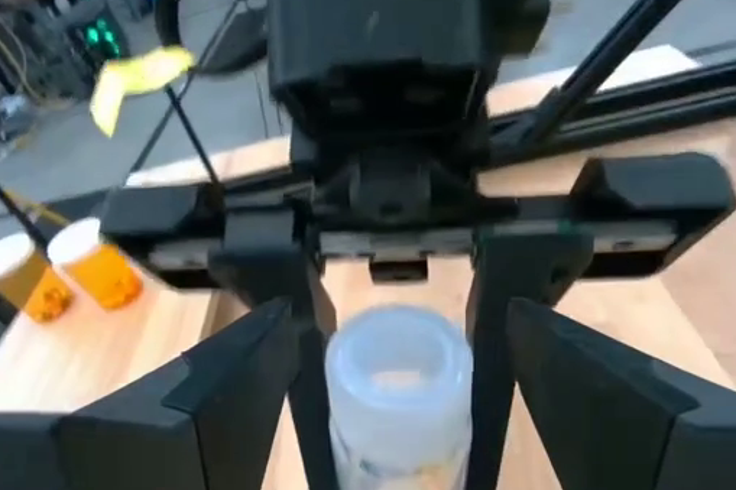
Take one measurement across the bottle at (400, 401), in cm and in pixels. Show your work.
Real size ≈ 2.9 cm
Endpoints: (330, 401), (470, 401)
Size in the image = 470 - 330 = 140 px
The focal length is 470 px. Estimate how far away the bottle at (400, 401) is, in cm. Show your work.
Depth = focal length * real size / size in the image = 470 * 2.9 / 140 = 9.7 cm
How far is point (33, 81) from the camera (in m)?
3.860
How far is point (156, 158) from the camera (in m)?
2.738
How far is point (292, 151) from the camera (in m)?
0.139
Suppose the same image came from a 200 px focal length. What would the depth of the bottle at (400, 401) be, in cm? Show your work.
Depth = focal length * real size / size in the image = 200 * 2.9 / 140 = 4.1 cm
